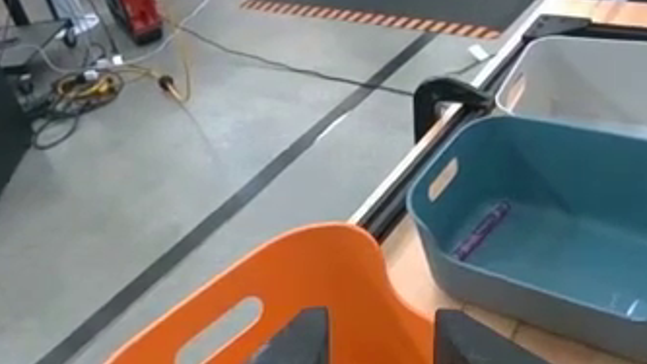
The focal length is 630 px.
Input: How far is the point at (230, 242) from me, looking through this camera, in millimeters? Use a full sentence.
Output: The depth of the point at (230, 242) is 1892 mm.
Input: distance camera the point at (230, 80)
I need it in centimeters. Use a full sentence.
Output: The point at (230, 80) sits 279.0 cm from the camera.
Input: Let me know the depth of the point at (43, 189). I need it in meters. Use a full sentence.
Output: The point at (43, 189) has a depth from the camera of 2.314 m.
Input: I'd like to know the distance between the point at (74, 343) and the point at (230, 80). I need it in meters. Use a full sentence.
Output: The vector from the point at (74, 343) to the point at (230, 80) has a length of 1.450 m.
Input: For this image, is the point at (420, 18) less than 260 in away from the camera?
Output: yes
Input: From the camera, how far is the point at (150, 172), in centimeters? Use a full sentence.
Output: The camera is separated from the point at (150, 172) by 229.1 cm.
